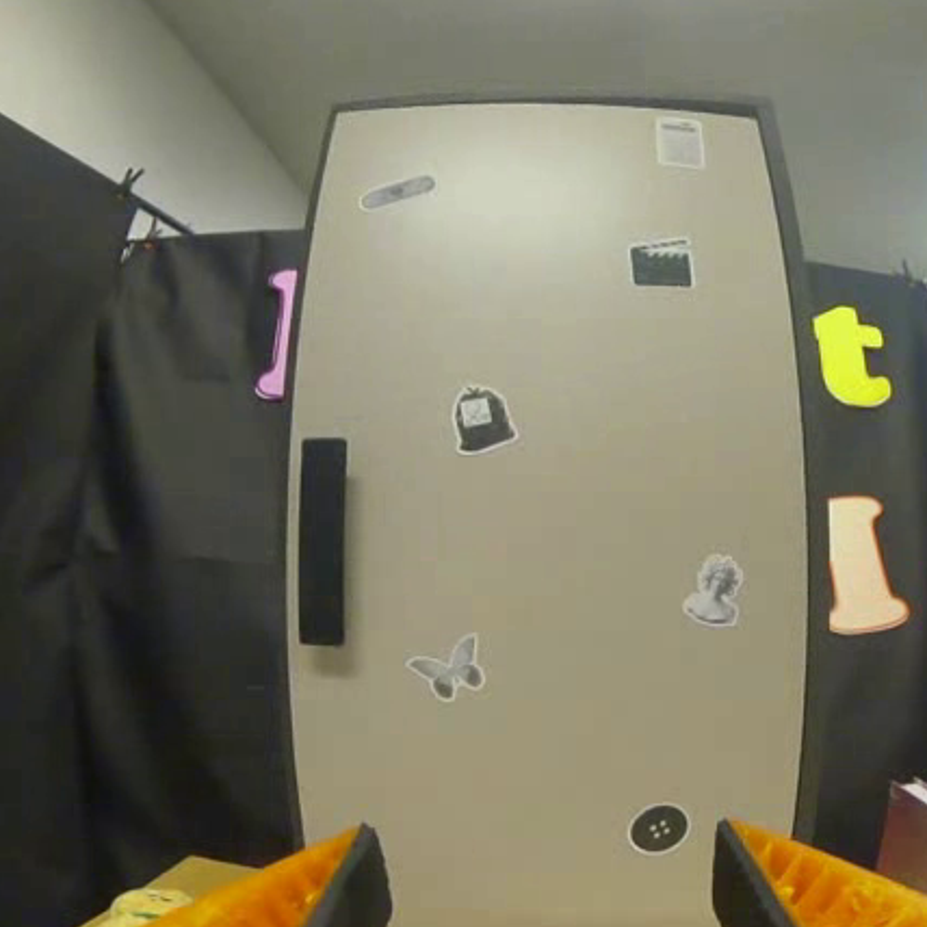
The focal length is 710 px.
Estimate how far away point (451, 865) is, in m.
0.434
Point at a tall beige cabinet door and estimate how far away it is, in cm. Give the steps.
Pixel: (542, 553)
Endpoints: (289, 542), (811, 542)
Apparent span = 811 - 289 = 522 px
True span ≈ 34.9 cm
Distance = focal length × true span / apparent span = 710 × 34.9 / 522 = 47.5 cm
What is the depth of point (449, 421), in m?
0.465
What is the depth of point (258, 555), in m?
1.041
